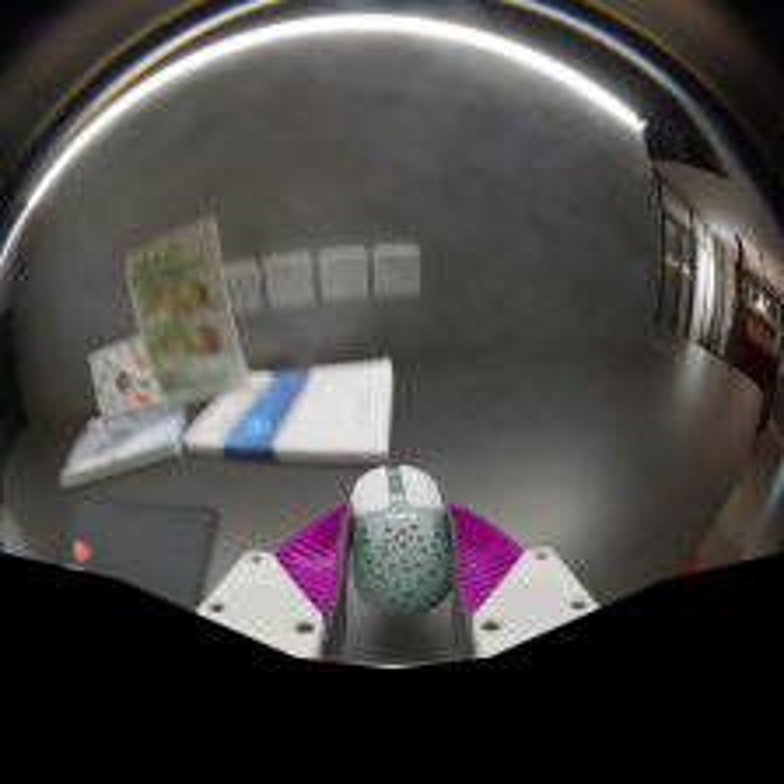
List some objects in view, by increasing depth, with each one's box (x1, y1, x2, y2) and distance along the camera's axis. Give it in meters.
1. white wall socket: [224, 259, 262, 315], 0.484 m
2. white wall socket: [262, 252, 315, 308], 0.502 m
3. white wall socket: [318, 245, 371, 301], 0.521 m
4. white wall socket: [374, 245, 420, 298], 0.537 m

